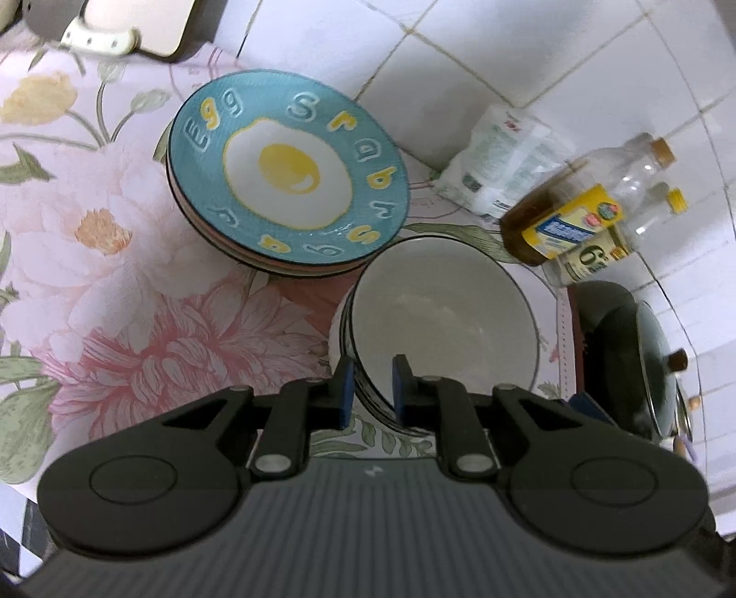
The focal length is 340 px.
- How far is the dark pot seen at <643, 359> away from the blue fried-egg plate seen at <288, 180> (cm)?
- That's roughly 51.2 cm.
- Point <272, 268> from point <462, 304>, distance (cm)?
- It's about 12.1 cm.
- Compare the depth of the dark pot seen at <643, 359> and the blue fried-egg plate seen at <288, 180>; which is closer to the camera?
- The blue fried-egg plate is closer.
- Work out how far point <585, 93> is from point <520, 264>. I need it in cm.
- About 24.4 cm.
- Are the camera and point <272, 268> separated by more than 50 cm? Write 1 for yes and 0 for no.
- 0
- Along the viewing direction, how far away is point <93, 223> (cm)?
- It's roughly 18.7 cm from the lens.
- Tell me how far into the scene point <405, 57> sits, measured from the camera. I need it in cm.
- It's about 30.0 cm away.
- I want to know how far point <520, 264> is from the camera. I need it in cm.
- Its depth is about 44.2 cm.
